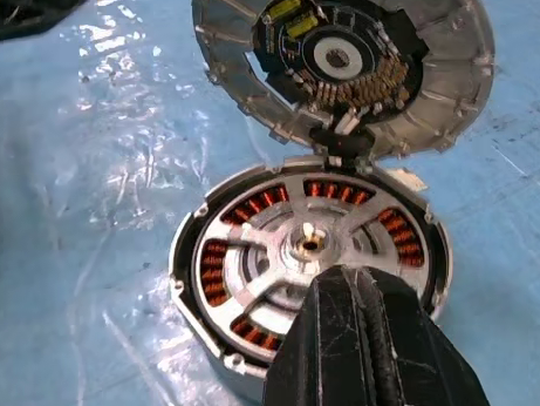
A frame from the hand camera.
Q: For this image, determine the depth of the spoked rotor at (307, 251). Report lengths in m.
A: about 0.155 meters
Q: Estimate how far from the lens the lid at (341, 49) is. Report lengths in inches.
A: about 5.5 inches
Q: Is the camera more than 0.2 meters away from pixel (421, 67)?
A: no
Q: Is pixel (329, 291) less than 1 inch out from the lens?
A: no
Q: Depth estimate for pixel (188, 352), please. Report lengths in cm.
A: about 17.5 centimeters
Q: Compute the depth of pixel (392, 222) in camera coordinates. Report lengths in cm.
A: about 16.2 centimeters
